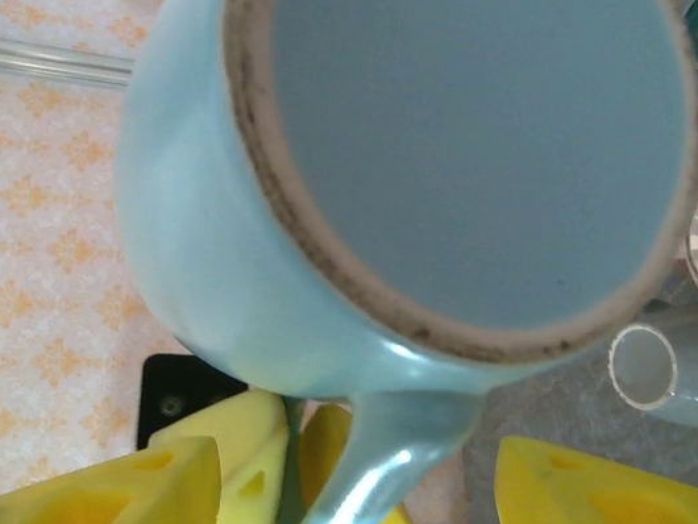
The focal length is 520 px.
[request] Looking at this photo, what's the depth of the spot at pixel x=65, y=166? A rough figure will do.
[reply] Approx. 69 cm.
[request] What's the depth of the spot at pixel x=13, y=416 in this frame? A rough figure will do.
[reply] Approx. 61 cm.
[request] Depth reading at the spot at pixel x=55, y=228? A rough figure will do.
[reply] Approx. 67 cm.
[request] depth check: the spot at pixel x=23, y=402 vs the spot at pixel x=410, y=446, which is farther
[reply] The spot at pixel x=23, y=402.
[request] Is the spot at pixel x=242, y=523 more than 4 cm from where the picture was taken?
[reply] Yep.
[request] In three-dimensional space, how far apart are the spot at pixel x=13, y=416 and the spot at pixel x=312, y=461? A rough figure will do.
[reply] Approx. 63 cm.
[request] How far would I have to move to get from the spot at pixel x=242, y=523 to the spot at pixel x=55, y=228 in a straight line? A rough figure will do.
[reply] Approx. 67 cm.
